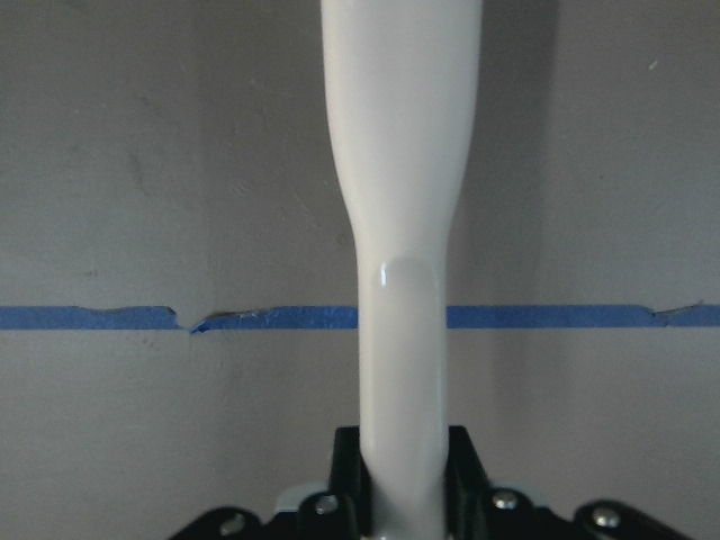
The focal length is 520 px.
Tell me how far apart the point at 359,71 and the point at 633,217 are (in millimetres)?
128

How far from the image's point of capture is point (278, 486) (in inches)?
9.18

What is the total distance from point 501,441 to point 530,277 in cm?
7.6

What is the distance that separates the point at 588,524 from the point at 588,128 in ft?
0.454

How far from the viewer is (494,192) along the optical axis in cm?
19.6

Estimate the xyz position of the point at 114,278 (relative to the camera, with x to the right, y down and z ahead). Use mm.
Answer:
(-96, 3, 203)

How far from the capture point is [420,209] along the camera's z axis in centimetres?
13.6

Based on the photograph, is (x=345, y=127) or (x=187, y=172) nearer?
(x=345, y=127)

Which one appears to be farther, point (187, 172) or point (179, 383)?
point (179, 383)

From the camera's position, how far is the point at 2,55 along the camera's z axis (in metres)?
0.178

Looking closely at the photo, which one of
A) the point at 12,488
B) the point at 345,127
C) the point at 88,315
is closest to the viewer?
the point at 345,127

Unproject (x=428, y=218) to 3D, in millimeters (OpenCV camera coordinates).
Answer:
(17, -14, 137)

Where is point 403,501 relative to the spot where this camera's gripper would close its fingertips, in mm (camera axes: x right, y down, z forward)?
(-1, 2, -25)

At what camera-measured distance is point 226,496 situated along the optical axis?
0.768 feet

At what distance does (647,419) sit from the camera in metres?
0.227

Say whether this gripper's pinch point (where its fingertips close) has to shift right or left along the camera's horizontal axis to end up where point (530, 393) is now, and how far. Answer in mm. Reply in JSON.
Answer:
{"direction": "right", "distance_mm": 59}

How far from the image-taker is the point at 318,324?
21.0 centimetres

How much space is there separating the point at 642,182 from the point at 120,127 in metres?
0.193

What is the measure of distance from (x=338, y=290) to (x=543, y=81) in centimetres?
10.7

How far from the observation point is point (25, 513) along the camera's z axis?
0.235 m

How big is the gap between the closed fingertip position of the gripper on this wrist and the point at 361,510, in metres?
0.031

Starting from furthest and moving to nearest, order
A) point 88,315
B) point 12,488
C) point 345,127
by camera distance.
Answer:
point 12,488
point 88,315
point 345,127

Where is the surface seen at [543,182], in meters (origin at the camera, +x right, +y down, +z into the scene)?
(0.068, -0.033, 0.195)

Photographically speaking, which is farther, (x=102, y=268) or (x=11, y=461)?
(x=11, y=461)

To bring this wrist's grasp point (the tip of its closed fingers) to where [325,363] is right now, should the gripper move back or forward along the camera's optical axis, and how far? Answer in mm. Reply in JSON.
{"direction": "forward", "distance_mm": 55}

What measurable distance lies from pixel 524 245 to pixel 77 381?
0.190 meters

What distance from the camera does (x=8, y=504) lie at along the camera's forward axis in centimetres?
23.3
